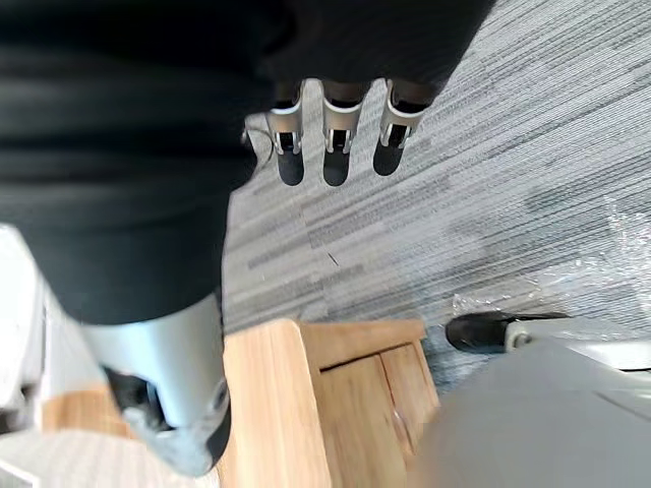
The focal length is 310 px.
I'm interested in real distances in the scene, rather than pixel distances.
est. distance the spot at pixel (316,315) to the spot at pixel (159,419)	66.8 cm
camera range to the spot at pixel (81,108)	3.9 cm
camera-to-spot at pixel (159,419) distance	5.4 cm
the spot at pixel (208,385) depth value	6.1 cm
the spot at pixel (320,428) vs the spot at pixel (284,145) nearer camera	The spot at pixel (284,145)
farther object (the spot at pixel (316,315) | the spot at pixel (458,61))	The spot at pixel (316,315)
